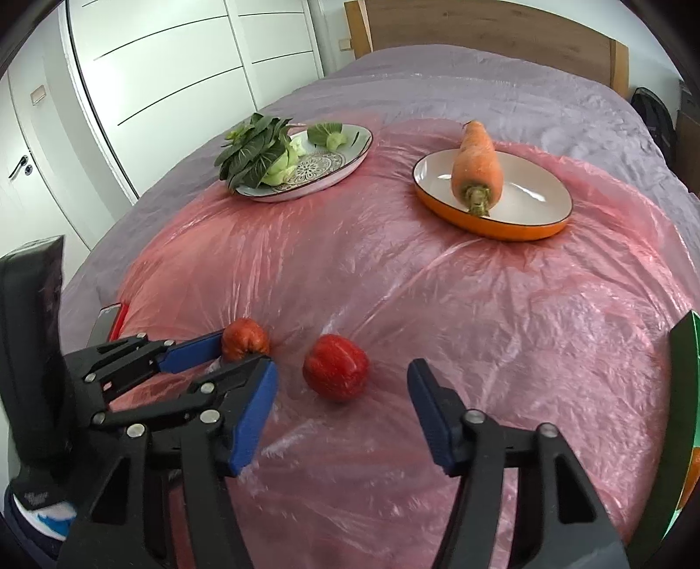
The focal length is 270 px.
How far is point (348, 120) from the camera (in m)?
0.373
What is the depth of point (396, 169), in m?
0.281
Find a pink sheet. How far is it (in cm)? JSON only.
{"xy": [555, 331], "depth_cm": 12.0}
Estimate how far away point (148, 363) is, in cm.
13.3
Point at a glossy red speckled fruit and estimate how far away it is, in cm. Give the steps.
Position in the image: (336, 366)
Opposite edges: (310, 350), (364, 389)
Apparent size = √((364 − 310)² + (389 − 350)²) = 67 px
Real size ≈ 3.4 cm
Depth = focal length × real size / apparent size = 270 × 3.4 / 67 = 13.7 cm
